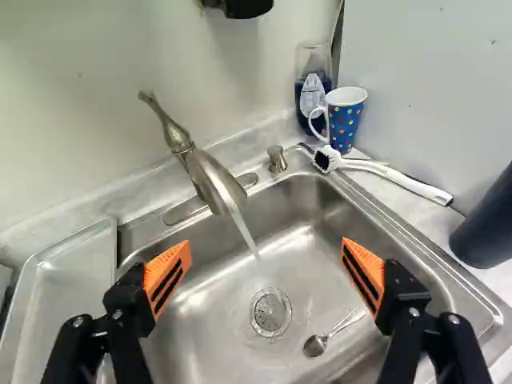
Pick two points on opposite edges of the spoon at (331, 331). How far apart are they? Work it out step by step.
Real size ≈ 16.1 cm
Edges: (305, 355), (356, 309)
Size in pixels = √((356 - 305)² + (355 - 309)²) = 69 px
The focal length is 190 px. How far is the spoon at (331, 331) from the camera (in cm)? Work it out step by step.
Depth = focal length × real size / size in pixels = 190 × 16.1 / 69 = 44.3 cm
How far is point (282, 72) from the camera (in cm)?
47.8
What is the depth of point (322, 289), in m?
0.511
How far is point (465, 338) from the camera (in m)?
0.088
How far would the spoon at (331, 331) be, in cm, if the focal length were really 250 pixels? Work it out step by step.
Depth = focal length × real size / size in pixels = 250 × 16.1 / 69 = 58.3 cm
